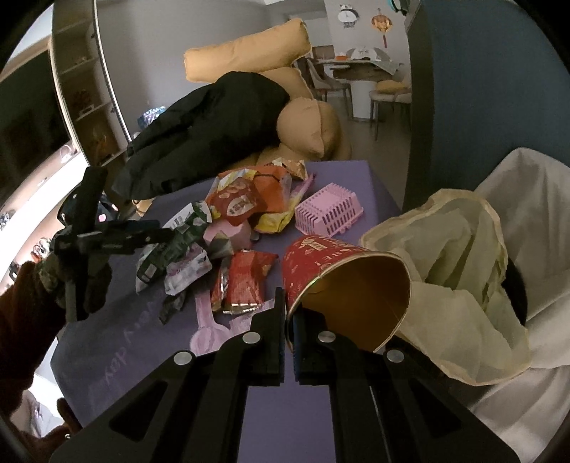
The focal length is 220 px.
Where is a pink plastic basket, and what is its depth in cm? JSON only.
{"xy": [330, 210], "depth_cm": 25.7}
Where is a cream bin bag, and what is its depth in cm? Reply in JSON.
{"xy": [460, 256], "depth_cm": 23.7}
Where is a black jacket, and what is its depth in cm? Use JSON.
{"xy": [214, 132], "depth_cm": 56.0}
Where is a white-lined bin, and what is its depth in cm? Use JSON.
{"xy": [457, 297], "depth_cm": 14.3}
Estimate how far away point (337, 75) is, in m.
2.049
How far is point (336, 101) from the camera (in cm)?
314.5
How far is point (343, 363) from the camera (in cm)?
6.3
